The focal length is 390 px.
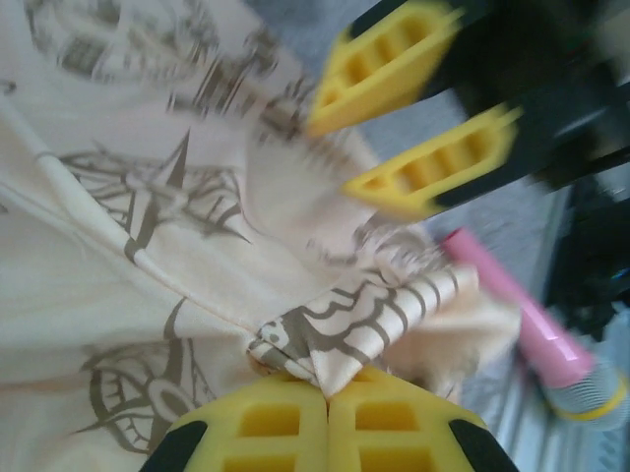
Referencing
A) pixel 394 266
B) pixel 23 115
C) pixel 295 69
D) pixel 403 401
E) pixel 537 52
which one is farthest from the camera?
pixel 295 69

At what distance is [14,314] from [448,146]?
0.555ft

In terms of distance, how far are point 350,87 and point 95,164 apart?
12.7cm

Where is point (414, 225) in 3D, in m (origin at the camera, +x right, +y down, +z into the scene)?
(0.068, -0.008, 0.278)

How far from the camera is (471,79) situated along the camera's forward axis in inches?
6.74

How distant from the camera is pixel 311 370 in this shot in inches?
2.97

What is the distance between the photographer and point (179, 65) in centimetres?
23.2

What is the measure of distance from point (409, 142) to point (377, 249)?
4.57 inches

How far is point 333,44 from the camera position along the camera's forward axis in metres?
0.310

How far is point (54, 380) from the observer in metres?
0.147

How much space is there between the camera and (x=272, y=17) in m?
0.287

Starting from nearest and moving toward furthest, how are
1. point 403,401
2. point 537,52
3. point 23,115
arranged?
point 403,401 < point 537,52 < point 23,115

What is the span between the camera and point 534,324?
0.269m

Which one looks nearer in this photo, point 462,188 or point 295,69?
point 462,188

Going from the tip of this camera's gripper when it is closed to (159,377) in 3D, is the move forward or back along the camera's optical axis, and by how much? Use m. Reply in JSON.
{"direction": "forward", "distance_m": 0.063}

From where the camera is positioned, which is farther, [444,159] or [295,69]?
[295,69]

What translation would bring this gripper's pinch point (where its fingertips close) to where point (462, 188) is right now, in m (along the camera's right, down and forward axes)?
(0.048, -0.052, 0.042)

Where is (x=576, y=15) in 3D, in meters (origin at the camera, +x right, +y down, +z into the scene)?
(0.083, -0.072, 0.123)

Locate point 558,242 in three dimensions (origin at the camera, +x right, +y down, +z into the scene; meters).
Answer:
(0.232, 0.006, 0.373)

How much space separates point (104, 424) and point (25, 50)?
0.608 ft

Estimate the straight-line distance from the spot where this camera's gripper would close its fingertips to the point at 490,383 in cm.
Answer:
22.6

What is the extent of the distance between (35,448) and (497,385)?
0.880ft

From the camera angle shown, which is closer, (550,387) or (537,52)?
(537,52)

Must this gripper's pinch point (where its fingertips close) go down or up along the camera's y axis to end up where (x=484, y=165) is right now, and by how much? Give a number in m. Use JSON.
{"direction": "up", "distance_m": 0.059}

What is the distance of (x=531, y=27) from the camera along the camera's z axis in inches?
5.01

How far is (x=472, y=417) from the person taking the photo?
0.064 meters

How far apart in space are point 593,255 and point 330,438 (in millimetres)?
404
